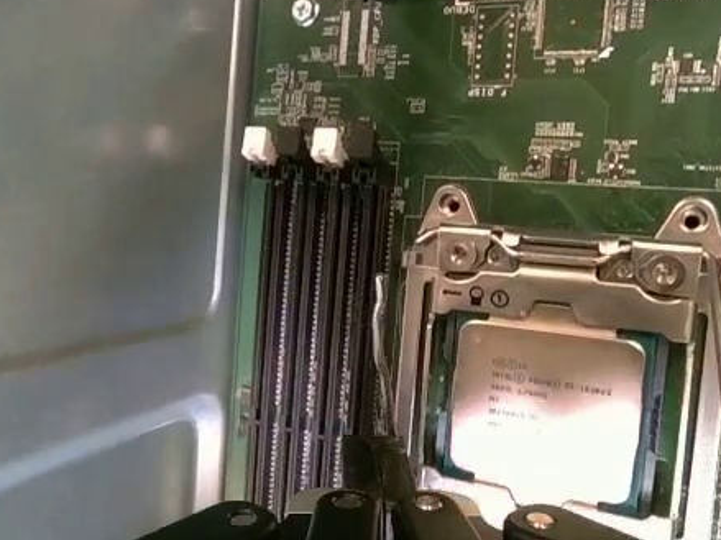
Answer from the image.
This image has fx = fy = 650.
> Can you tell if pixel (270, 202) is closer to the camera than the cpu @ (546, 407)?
no
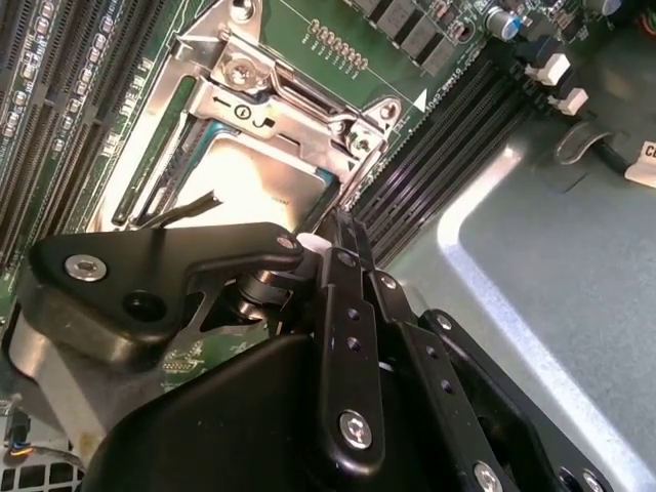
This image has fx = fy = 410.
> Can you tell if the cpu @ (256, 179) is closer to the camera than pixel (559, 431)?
no
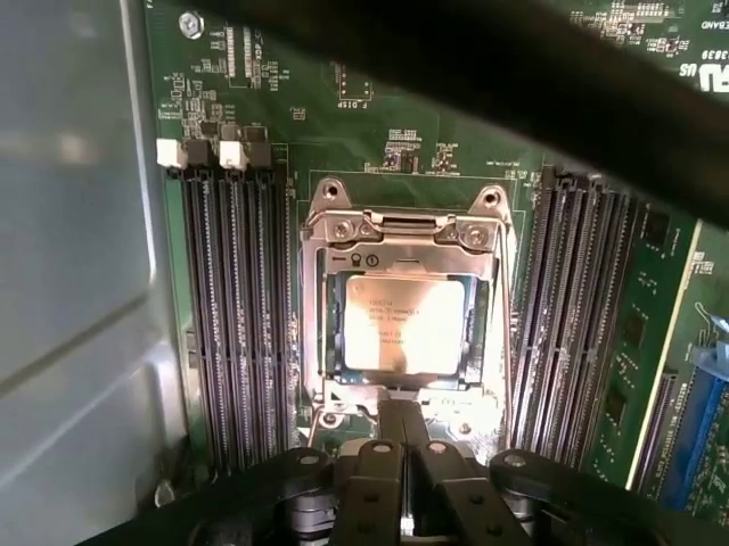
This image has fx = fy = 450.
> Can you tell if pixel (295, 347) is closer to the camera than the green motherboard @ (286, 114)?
no
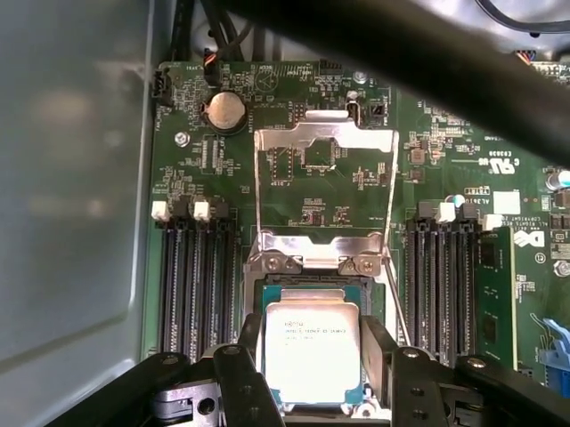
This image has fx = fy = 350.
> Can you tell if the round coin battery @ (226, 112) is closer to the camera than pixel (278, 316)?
no
